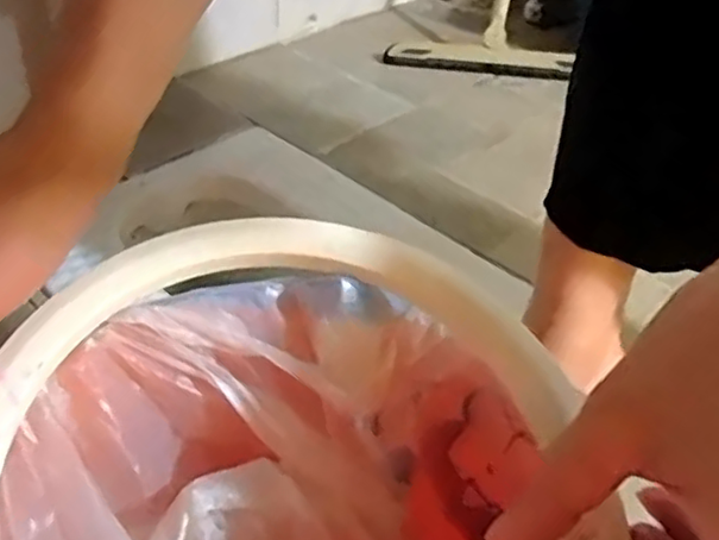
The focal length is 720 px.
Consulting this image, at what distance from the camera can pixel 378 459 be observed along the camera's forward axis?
315 millimetres

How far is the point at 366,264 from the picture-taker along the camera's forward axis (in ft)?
1.035

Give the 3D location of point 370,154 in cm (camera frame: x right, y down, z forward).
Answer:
(1.4, -16.0, 98.7)

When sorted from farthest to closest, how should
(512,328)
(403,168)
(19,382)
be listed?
(403,168) > (512,328) > (19,382)

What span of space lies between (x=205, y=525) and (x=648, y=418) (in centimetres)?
15.7

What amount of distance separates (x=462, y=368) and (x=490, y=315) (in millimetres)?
25

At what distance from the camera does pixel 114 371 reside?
12.01 inches

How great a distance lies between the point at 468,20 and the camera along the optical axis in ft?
4.559

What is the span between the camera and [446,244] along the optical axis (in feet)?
2.799

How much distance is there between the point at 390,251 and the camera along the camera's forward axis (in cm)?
31.6

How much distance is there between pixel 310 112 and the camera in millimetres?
1052

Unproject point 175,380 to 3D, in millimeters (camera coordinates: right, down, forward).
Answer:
(-80, 47, 310)

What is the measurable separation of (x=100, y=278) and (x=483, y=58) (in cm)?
103.3

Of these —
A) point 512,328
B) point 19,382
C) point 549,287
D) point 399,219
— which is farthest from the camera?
point 399,219

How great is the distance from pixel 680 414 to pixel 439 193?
2.337 ft

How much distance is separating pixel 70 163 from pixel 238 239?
0.280 feet

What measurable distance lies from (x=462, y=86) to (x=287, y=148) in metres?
0.350

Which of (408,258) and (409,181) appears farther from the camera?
(409,181)

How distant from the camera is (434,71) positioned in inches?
46.34

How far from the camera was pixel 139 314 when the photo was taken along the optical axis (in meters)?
0.306

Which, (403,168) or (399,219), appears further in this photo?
(403,168)

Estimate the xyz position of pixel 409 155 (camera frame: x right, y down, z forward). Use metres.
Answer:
(0.067, -0.158, 0.988)

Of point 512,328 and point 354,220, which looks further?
point 354,220
